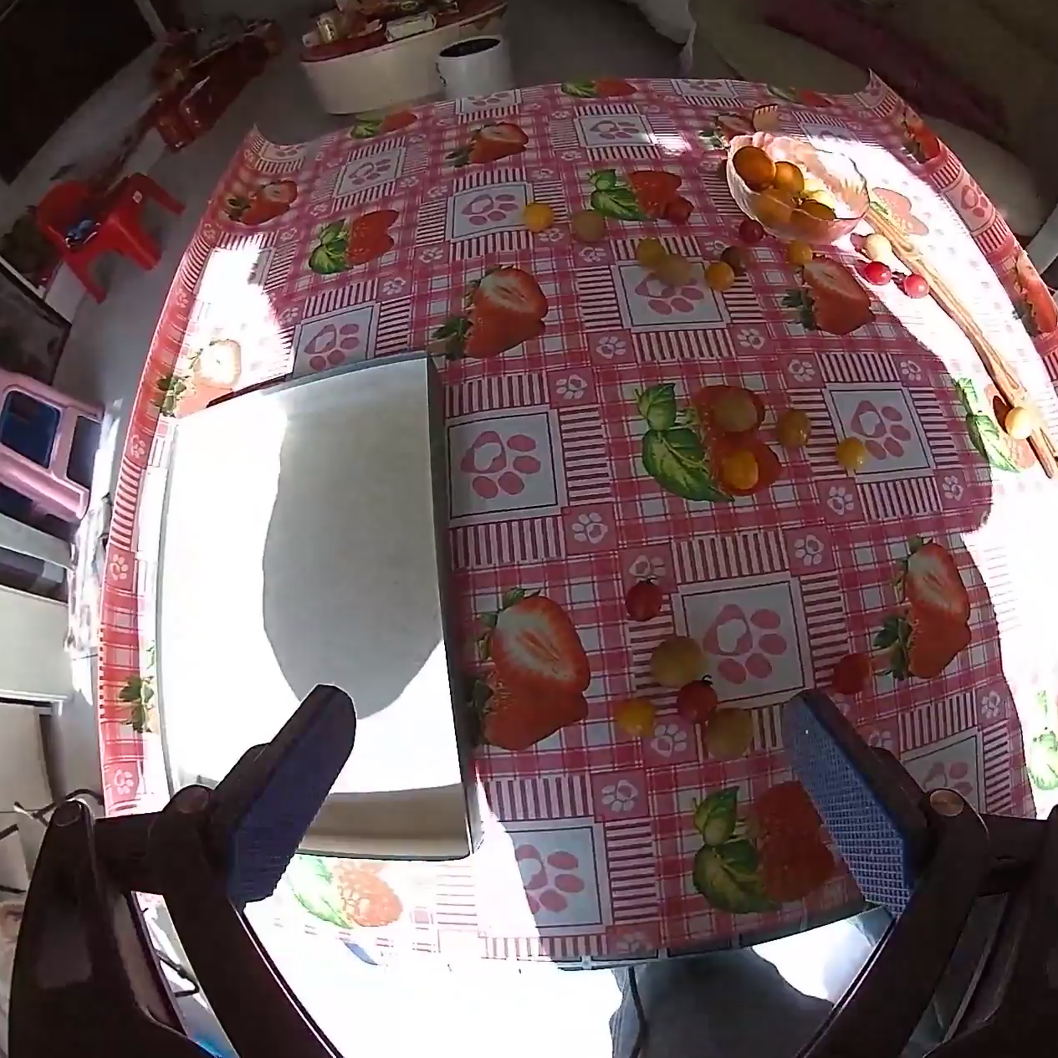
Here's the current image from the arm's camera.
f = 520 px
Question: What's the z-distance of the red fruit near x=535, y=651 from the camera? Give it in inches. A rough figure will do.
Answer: 11 inches.

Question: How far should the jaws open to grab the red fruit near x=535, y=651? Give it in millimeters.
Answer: 48 millimeters.

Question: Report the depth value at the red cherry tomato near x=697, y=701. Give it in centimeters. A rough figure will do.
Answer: 26 centimeters.

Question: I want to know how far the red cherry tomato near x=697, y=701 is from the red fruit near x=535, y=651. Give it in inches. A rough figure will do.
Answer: 4 inches.

